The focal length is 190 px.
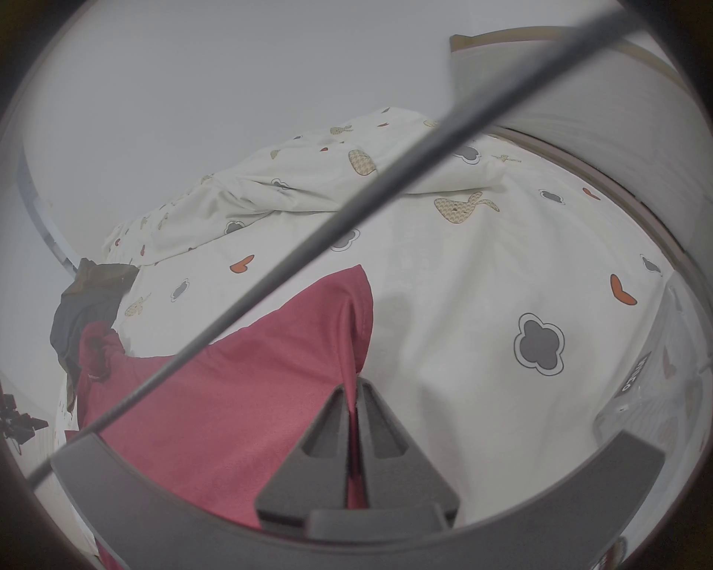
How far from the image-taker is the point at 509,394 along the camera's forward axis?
0.291 ft

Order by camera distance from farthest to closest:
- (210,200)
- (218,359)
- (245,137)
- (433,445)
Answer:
1. (245,137)
2. (210,200)
3. (218,359)
4. (433,445)

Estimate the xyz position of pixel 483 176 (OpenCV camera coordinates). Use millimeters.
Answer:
(167, -144, 204)

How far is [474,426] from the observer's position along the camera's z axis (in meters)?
0.084

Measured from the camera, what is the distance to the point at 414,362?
11.8 cm

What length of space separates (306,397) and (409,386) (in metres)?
0.067

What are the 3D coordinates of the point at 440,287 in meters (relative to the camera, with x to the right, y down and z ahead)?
(0.069, 0.002, 0.150)

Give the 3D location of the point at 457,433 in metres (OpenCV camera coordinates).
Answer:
(0.057, 0.084, 0.084)

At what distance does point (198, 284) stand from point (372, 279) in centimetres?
26.3

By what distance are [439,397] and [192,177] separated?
1116mm

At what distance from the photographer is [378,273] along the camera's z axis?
176mm

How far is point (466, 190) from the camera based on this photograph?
9.13 inches

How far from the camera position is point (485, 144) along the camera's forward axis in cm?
38.9

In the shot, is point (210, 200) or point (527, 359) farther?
point (210, 200)

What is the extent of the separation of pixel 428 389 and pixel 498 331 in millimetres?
66

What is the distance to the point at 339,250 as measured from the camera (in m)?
0.209

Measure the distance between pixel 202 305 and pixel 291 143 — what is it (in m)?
0.568

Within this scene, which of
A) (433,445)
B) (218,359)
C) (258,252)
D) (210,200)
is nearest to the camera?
(433,445)

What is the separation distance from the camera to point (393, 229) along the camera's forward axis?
8.38 inches

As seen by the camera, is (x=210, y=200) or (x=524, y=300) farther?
(x=210, y=200)

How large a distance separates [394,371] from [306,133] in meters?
0.794

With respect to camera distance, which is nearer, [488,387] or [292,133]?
[488,387]

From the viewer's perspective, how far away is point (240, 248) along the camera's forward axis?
27.5 centimetres
